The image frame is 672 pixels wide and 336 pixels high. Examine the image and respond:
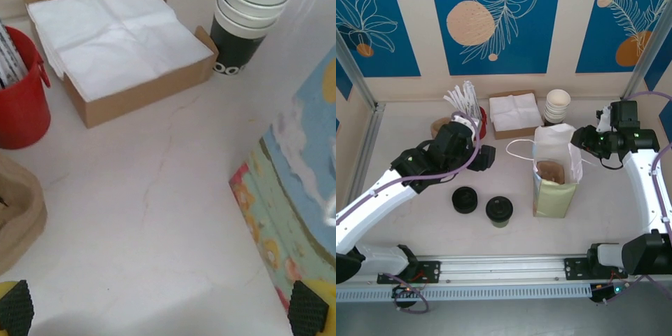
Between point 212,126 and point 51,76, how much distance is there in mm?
244

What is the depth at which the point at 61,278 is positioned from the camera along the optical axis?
36.1 centimetres

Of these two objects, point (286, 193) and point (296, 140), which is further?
point (286, 193)

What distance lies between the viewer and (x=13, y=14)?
0.525 metres

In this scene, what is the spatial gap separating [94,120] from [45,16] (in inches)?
6.81

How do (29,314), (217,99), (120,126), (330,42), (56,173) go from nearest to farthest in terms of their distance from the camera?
1. (29,314)
2. (56,173)
3. (120,126)
4. (217,99)
5. (330,42)

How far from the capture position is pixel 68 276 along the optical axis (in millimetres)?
363

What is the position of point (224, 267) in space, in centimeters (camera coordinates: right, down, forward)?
(6.7, 11.8, 39.7)

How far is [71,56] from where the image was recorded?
44.2 centimetres

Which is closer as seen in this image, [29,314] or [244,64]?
[29,314]

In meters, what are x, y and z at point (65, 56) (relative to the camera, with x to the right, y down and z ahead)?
(-0.137, -0.149, 0.440)

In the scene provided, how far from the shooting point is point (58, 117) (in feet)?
1.478

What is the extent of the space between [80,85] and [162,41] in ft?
0.464

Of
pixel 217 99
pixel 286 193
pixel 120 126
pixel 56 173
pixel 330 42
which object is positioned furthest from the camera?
pixel 330 42

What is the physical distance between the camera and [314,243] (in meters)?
0.298

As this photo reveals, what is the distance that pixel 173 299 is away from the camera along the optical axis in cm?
37.1

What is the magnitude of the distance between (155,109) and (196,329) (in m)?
0.291

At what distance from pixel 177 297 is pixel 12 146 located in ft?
0.896

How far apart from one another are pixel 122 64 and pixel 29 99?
14.1 cm

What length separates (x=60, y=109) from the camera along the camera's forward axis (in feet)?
1.495

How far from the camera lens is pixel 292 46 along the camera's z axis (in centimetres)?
58.7

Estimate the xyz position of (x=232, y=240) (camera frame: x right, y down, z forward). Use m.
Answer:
(0.079, 0.089, 0.413)

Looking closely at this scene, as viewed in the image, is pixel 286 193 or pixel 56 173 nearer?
pixel 286 193
